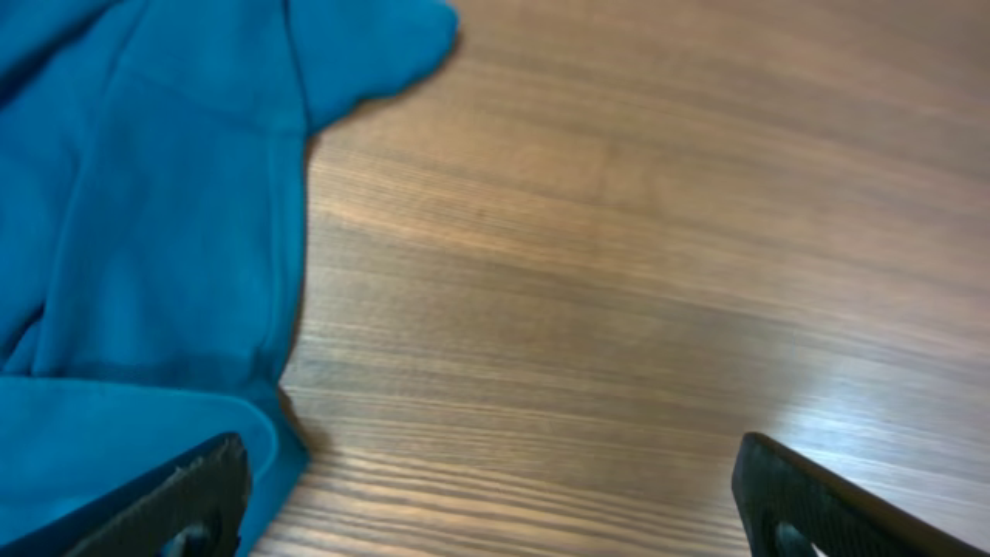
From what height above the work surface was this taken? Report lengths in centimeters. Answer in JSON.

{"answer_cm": 28.0}

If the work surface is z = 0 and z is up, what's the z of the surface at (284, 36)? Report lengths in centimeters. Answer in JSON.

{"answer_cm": 2.4}

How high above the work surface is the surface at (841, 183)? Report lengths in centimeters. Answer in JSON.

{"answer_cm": 0.0}

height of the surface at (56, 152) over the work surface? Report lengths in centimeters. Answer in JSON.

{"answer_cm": 3.6}

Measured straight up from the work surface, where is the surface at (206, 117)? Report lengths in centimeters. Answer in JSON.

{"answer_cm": 2.4}

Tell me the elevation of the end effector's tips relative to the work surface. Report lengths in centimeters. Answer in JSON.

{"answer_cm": 18.1}

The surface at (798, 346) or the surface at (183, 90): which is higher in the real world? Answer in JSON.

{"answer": "surface at (183, 90)"}

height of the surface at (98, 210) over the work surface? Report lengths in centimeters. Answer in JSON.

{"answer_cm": 2.9}

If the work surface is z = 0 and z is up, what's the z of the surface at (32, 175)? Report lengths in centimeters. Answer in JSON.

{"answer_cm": 3.6}

